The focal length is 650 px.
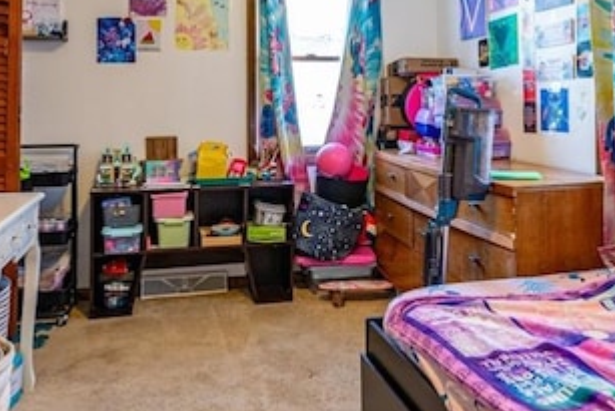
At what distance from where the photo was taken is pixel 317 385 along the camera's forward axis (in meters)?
2.70

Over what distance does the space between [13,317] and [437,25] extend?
300cm

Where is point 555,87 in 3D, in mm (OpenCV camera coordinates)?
(1199, -569, 2971)

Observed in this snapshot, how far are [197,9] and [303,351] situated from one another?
7.21ft

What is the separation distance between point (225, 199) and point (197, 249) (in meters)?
0.42

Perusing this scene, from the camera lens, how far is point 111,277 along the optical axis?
3.74 metres

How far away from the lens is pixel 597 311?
1849 mm

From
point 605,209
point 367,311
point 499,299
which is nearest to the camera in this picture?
point 499,299

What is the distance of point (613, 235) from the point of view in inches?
93.9

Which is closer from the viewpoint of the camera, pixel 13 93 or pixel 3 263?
pixel 3 263

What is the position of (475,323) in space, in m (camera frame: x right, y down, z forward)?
(0.47, 0.33, 1.77)

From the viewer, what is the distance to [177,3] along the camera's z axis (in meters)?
3.99

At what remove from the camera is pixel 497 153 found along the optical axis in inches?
129

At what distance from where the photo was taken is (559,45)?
9.52 feet

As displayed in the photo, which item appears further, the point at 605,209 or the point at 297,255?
the point at 297,255

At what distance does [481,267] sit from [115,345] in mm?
1789

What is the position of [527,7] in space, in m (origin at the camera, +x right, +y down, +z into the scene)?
(1.12, -1.01, 3.13)

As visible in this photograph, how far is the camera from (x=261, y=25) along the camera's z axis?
3955 millimetres

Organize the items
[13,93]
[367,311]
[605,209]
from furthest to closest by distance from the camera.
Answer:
[367,311] → [13,93] → [605,209]

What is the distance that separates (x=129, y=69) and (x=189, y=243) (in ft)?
3.65

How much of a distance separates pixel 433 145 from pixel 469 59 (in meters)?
0.70

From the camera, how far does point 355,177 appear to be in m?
4.05

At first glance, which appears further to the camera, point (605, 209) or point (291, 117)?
point (291, 117)
